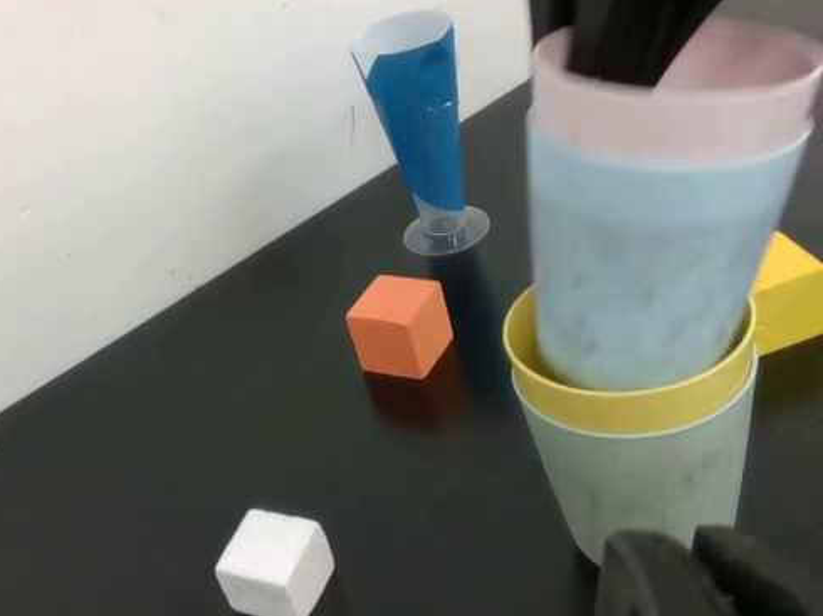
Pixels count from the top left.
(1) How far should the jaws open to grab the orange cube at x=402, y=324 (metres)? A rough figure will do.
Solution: I'd say 0.05 metres.
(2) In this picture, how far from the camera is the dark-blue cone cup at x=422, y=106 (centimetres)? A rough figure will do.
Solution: The camera is 54 centimetres from the dark-blue cone cup at x=422, y=106.
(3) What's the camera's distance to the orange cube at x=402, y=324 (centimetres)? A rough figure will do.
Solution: The orange cube at x=402, y=324 sits about 48 centimetres away.
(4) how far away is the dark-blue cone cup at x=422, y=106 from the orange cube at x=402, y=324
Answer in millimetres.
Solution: Just about 129 millimetres.
